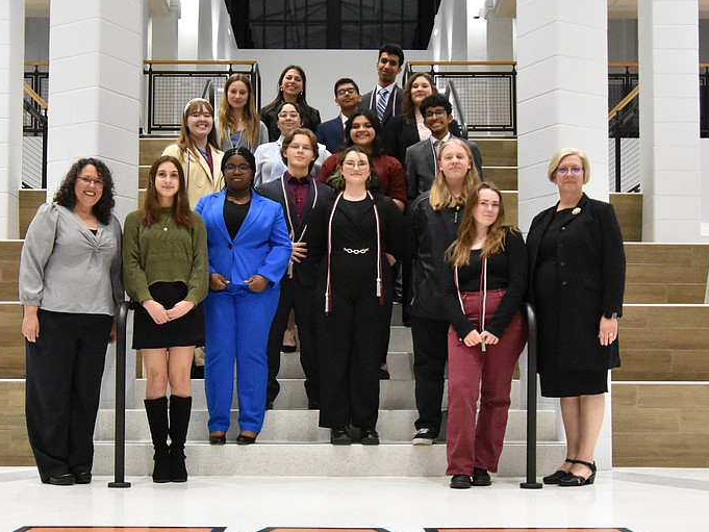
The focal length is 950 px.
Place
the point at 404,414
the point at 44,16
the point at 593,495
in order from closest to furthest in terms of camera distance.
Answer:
the point at 593,495, the point at 404,414, the point at 44,16

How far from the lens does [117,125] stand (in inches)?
224

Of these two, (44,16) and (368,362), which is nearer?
(368,362)

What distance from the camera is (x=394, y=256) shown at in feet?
16.6

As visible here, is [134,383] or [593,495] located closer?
[593,495]

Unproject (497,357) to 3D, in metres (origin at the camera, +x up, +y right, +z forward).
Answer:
(-0.43, 0.67, 4.50)

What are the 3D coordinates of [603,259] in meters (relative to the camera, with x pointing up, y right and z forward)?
(0.03, 1.16, 4.47)

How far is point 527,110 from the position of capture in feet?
18.8

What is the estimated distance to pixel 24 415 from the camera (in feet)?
17.8

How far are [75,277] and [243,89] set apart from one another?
2097 millimetres

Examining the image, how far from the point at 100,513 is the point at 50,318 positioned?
1212 millimetres

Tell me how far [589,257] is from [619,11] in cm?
1494

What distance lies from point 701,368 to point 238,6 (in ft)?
63.3

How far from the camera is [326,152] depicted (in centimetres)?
613

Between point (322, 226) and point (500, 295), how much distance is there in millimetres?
1010

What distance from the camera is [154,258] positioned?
453 cm

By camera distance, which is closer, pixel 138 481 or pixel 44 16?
pixel 138 481

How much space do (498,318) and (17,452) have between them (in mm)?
2870

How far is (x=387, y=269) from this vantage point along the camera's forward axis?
4.87 metres

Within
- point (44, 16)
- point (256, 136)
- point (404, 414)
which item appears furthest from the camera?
point (44, 16)

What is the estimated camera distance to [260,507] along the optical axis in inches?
149

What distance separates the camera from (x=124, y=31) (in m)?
5.77

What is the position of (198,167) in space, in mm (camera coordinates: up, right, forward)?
(573, -907, 5571)
